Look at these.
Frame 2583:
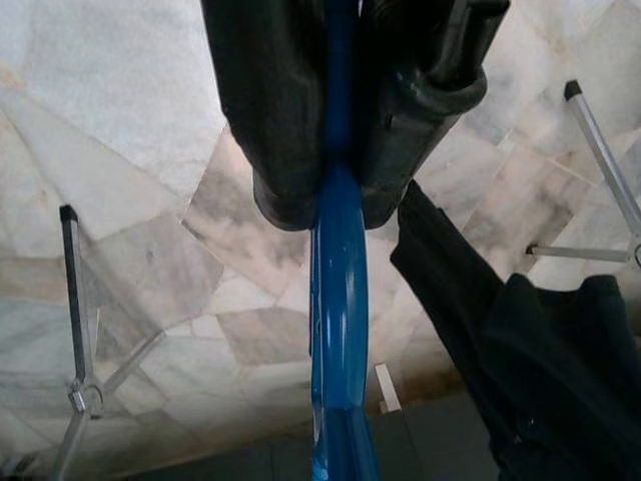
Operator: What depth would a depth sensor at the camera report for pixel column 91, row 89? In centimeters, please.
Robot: 67.9
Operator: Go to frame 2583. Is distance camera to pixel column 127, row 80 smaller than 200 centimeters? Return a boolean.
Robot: True
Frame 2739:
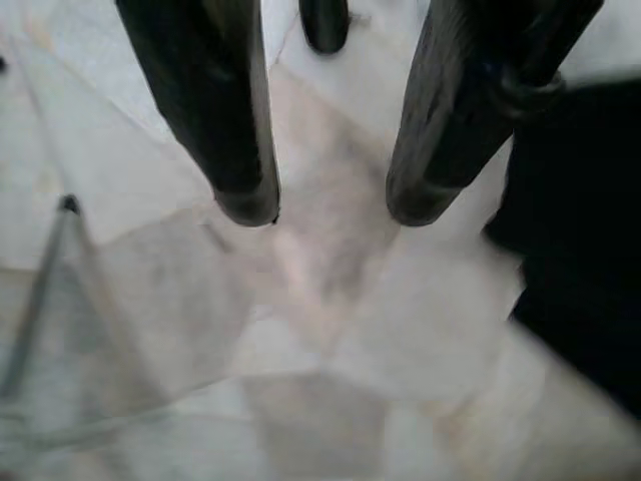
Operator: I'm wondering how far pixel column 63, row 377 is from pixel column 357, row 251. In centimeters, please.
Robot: 64.3
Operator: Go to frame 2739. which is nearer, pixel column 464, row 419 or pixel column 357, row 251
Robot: pixel column 357, row 251
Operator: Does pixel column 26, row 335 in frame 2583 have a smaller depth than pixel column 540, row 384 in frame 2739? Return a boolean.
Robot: False
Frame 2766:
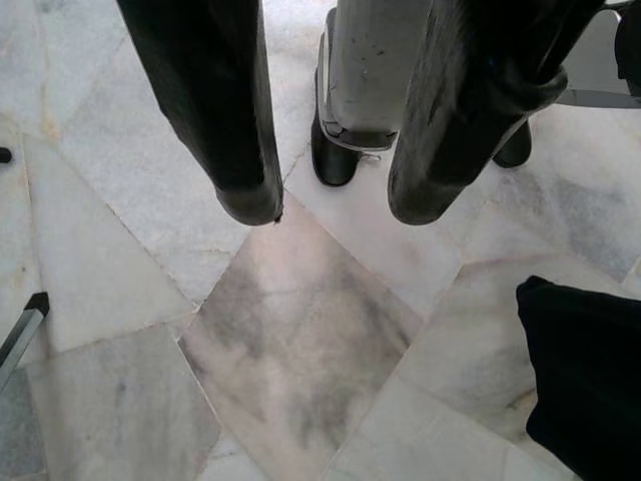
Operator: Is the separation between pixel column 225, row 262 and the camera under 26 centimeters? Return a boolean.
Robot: False
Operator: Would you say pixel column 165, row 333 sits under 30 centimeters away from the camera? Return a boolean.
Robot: False
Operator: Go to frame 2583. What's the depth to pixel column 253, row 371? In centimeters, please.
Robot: 124.1
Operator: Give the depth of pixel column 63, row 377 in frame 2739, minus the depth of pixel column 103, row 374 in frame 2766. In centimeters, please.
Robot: 18.0
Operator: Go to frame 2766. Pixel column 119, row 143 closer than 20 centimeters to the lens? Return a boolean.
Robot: False
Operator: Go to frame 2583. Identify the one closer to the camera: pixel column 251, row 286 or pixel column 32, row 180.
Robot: pixel column 32, row 180
